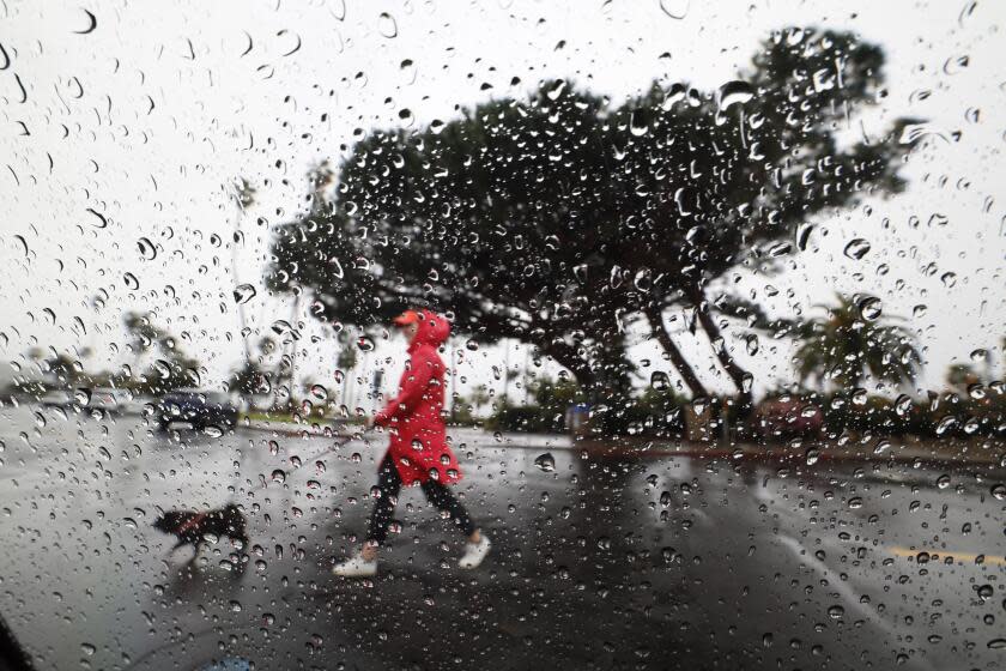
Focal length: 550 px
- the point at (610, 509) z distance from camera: 334 cm
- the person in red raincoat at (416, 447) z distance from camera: 340 cm
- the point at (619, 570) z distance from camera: 335 cm
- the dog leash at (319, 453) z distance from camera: 358 cm
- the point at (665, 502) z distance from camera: 330 cm
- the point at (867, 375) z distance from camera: 296 cm
